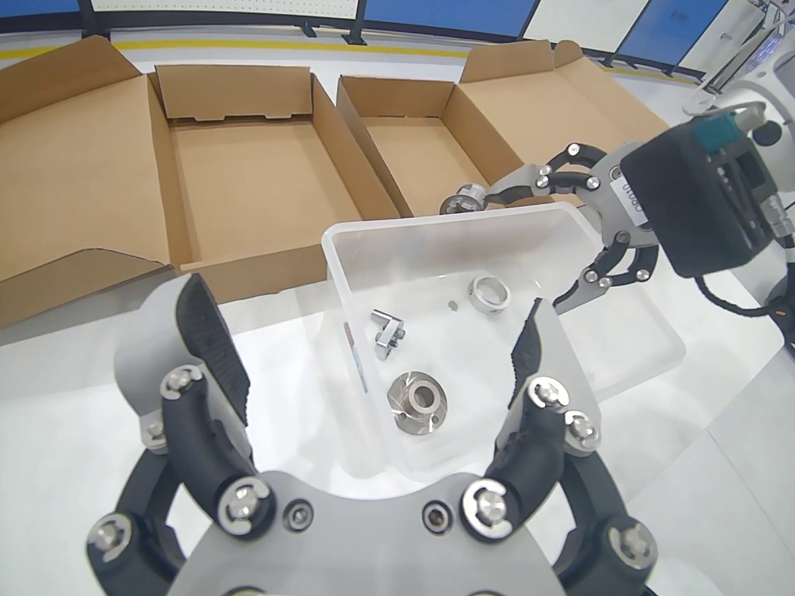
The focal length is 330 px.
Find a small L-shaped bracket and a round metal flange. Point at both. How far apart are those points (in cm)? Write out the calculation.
Small L-shaped bracket: at (386, 331), depth: about 33.4 cm
Round metal flange: at (417, 400), depth: about 30.4 cm
Offset across the image: about 6.5 cm
Depth offset = 33.4 - 30.4 = 3.0 cm
Straight-line distance = sqrt(offset across the image^2 + depth offset^2) = sqrt(6.5^2 + 3.0^2) = 7.2 cm
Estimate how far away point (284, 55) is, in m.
1.67
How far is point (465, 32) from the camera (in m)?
2.06
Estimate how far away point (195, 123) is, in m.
0.46
